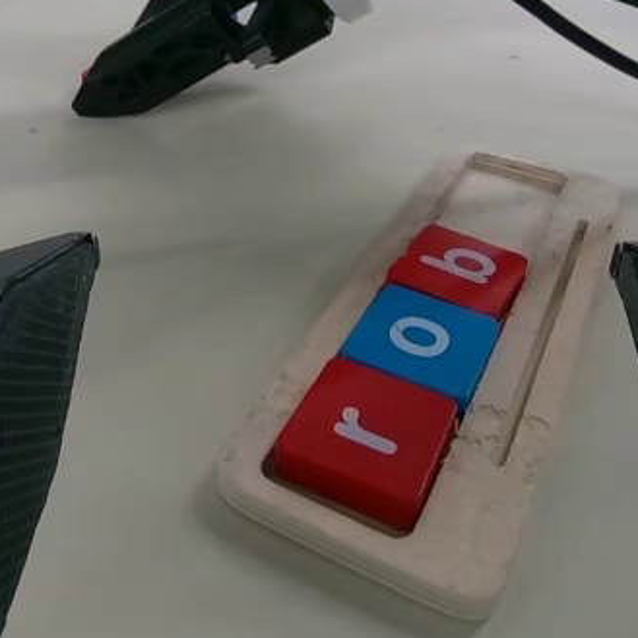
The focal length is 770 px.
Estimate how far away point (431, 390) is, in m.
0.18
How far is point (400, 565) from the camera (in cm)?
14.7
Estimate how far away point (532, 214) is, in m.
0.26
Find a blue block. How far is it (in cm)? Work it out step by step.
Position in the image: (427, 340)
Edges: (365, 313), (483, 367)
Apparent size = √((483 - 365)² + (367 - 313)²) = 130 px
True size ≈ 3.2 cm
Depth = focal length × true size / apparent size = 770 × 3.2 / 130 = 19.0 cm
